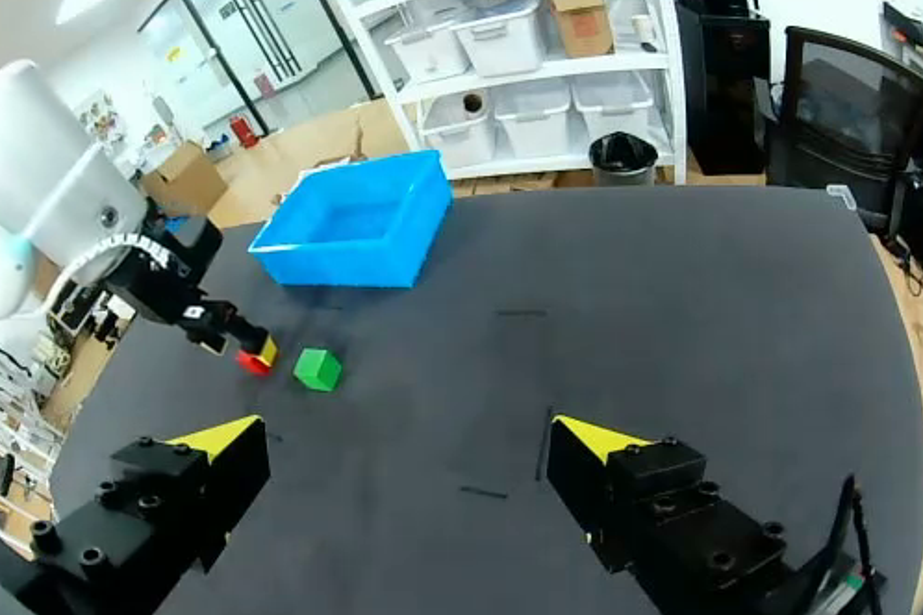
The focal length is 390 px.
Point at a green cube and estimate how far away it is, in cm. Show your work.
Pixel: (317, 367)
Opposite edges: (296, 362), (339, 376)
Apparent span = √((339 - 296)² + (376 - 362)²) = 45 px
Physical span ≈ 4.3 cm
Distance = focal length × physical span / apparent span = 390 × 4.3 / 45 = 37.3 cm
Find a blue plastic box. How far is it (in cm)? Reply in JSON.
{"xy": [358, 225], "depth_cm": 54.2}
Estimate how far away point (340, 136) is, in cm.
288.0
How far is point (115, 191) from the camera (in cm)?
22.9
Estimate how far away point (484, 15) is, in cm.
110.6
